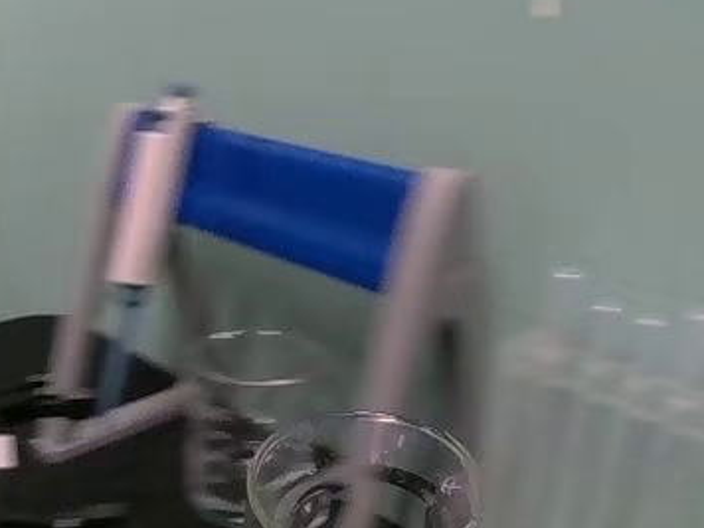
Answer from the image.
Which is nearer to the camera, would you say: point column 675, row 404 or point column 192, row 50? Point column 675, row 404.
0.2 meters — is point column 479, row 97 closer than that to the camera? True or false? False.
How far do you reckon point column 358, row 250 is from point column 479, row 97? Around 0.129 meters.
depth from camera for point column 566, row 307 Around 0.413 meters.
How far would I have to move to get from point column 192, row 50 to point column 131, row 461 in a straight line? Around 0.341 meters.
Point column 358, row 250: less than 0.2 meters from camera? True or false? False.
How far does the camera sit from point column 313, row 329? Around 0.623 meters.
If I'm looking through this camera, how far away is point column 131, row 461? Around 0.600 meters.
